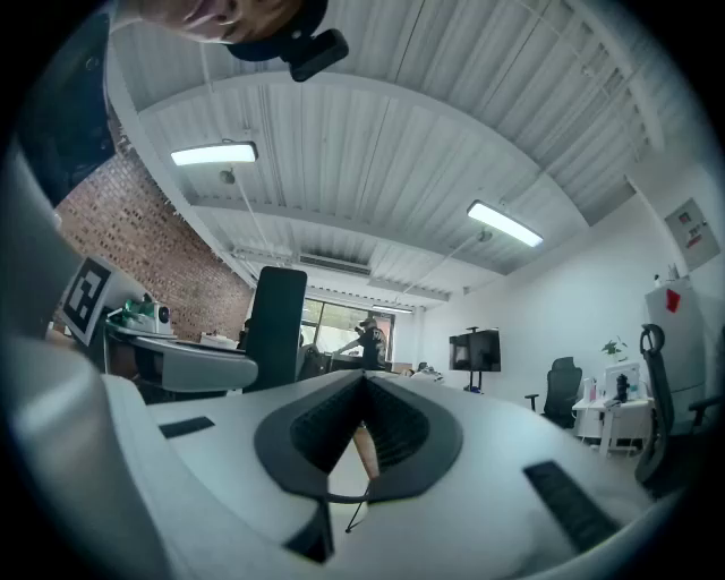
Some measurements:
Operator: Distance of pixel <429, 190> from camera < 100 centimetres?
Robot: No.
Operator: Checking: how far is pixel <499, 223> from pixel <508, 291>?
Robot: 1892 millimetres.
